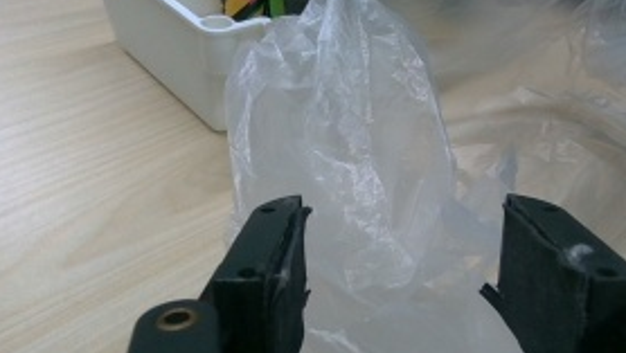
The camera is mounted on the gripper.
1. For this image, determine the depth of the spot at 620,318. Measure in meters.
0.065
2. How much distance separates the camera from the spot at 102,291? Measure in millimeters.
228
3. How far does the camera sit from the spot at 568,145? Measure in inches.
12.3
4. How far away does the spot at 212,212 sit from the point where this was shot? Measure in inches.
10.5
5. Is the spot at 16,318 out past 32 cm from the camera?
no
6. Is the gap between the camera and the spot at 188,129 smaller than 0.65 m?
yes
